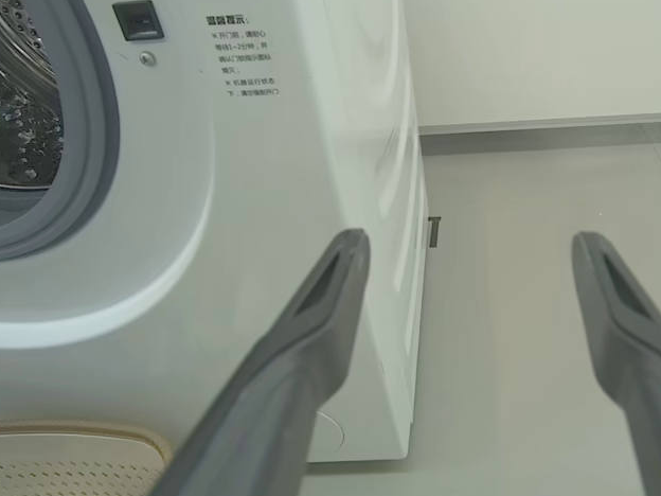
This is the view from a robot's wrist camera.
Compute the depth of the surface at (137,273) in camera coordinates. (in cm) Tell me briefly.

It's about 44.0 centimeters away.

depth from camera for the surface at (584,60)
(in cm) Tell me briefly.

About 84.4 centimeters from the camera.

I'm checking: the surface at (297,11) further than 20 centimeters from the camera? Answer yes or no.

yes

Which is closer: the surface at (217,284), the surface at (542,319)? Tell me briefly.

The nearer one is the surface at (217,284).

